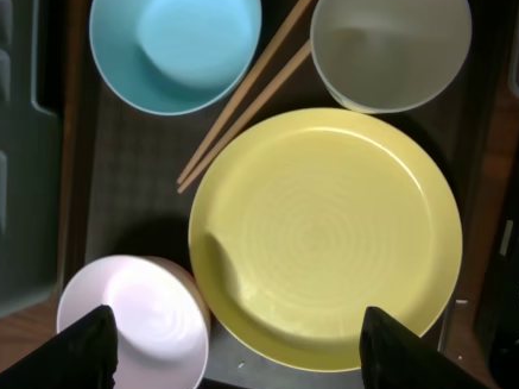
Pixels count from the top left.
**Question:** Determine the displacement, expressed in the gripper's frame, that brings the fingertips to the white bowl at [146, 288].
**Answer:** 7.3 cm left, 12.8 cm down, 18.6 cm forward

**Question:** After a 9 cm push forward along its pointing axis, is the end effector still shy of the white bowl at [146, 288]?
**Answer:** yes

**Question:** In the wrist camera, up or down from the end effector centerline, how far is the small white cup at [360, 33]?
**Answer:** 6.5 cm up

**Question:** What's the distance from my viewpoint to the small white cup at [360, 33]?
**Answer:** 26.1 cm

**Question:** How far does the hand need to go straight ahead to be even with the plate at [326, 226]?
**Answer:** 17.9 cm

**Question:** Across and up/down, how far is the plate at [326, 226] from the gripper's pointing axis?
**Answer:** 6.6 cm right, 6.5 cm down

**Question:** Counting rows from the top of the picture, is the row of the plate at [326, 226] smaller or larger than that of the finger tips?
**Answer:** smaller

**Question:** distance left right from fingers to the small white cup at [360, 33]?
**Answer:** 8.5 cm right

